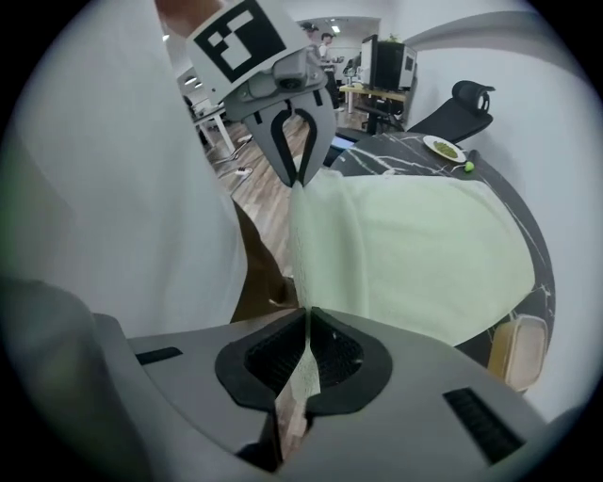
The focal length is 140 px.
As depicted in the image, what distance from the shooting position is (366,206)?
22.3 centimetres

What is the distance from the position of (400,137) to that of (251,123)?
47.0 centimetres

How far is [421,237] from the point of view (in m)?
0.183

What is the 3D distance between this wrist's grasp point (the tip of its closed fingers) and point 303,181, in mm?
140

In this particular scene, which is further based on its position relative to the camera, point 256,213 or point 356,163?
point 256,213

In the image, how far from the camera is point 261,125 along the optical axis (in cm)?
12.2

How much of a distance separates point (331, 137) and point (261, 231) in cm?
106.1

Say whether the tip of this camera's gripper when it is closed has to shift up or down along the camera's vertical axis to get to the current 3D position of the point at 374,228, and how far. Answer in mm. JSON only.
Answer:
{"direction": "up", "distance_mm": 70}

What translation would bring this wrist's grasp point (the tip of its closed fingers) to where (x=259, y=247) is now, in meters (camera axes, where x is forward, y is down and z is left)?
(0.254, -0.034, 0.116)

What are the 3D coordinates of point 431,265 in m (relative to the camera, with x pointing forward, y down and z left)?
(0.161, 0.037, -0.174)

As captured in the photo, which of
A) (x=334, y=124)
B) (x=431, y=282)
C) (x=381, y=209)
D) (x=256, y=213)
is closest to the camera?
(x=334, y=124)

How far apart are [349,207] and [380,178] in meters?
0.119

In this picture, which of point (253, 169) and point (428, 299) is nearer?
point (428, 299)

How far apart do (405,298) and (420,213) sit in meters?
0.149

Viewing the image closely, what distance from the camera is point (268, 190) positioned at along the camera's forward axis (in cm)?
135.2

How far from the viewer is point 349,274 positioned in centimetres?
16.3

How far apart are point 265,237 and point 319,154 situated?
3.283 ft

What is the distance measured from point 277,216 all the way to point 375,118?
1100 mm

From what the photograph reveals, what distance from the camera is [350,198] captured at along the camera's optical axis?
23.2 cm

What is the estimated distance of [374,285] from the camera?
0.164 metres

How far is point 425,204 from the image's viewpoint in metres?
0.211

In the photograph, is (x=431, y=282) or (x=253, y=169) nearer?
(x=431, y=282)

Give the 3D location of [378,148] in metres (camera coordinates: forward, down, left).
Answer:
(0.321, -0.247, -0.193)

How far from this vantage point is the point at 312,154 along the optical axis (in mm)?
145

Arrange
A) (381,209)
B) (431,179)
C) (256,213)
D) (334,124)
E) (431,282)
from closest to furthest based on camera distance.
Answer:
(334,124) → (431,282) → (381,209) → (431,179) → (256,213)

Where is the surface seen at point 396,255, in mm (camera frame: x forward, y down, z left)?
(177, 22, -123)

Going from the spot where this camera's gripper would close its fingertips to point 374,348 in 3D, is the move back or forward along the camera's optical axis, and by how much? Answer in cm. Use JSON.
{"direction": "back", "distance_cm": 5.2}
